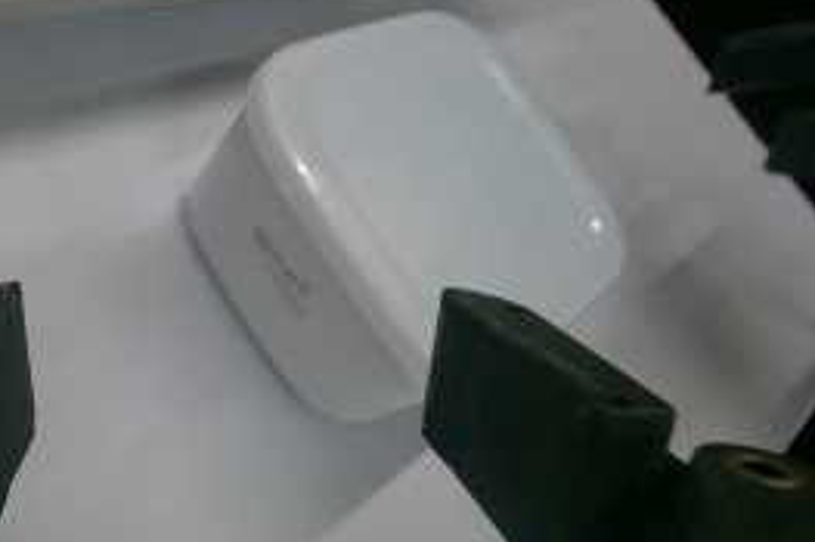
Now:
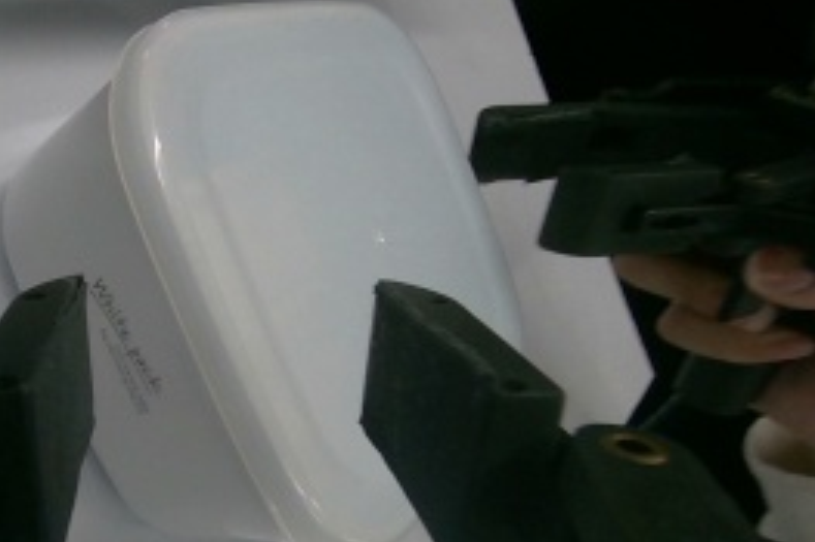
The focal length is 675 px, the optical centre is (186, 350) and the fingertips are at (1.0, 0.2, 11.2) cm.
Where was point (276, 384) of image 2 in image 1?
[388, 269]
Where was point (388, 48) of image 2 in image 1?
[458, 38]
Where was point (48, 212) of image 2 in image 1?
[219, 198]
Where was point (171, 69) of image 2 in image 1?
[286, 87]
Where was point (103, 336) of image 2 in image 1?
[265, 267]
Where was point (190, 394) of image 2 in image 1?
[333, 292]
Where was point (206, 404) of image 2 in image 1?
[341, 292]
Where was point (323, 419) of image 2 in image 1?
[430, 293]
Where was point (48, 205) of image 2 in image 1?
[219, 194]
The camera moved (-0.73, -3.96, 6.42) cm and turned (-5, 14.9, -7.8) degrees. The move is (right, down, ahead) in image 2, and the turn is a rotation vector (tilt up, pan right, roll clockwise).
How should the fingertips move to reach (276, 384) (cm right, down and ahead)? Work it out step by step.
In image 1: (388, 269)
Lens distortion: small
With the camera's turn undone = (388, 269) rotated by (5, -14.9, 7.8) degrees = (221, 229)
Disparity in y = 229 - 384 = -155 px
Pixels from centre = 229 - 350 = -121 px
Depth = (focal length * move down - pixels from centre * move ahead) / disparity = (675 * (-3.96) - (-121) * 6.42) / (-155) = (-2673 - (-776.82)) / (-155) = -1896.18 / (-155) = 12.2 cm
Right of the camera = (x - centre x) * depth / focal length = (276 - 186) * 12.2 / 675 = 1.6 cm
Down from the camera = (y - centre y) * depth / focal length = (384 - 350) * 12.2 / 675 = 0.6 cm
Offset = (right, down, depth) - fingertips = (1.6, 0.6, 12.2) - (1.0, 0.2, 11.2) = (0.6, 0.4, 1.0) cm
Would the fingertips close on that exact spot? maybe
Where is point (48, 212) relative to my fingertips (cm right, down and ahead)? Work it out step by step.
In image 1: (219, 198)
Lens distortion: small
With the camera's turn undone = (219, 198) rotated by (5, -14.9, 7.8) degrees = (66, 125)
Disparity in y = 125 - 212 = -87 px
Pixels from centre = 125 - 350 = -225 px
Depth = (focal length * move down - pixels from centre * move ahead) / disparity = (675 * (-3.96) - (-225) * 6.42) / (-87) = (-2673 - (-1444.5)) / (-87) = -1228.5 / (-87) = 14.1 cm
Right of the camera = (x - centre x) * depth / focal length = (48 - 186) * 14.1 / 675 = -2.9 cm
Down from the camera = (y - centre y) * depth / focal length = (212 - 350) * 14.1 / 675 = -2.9 cm
Offset = (right, down, depth) - fingertips = (-2.9, -2.9, 14.1) - (1.0, 0.2, 11.2) = (-3.9, -3.1, 2.9) cm
Would the fingertips close on that exact spot? no
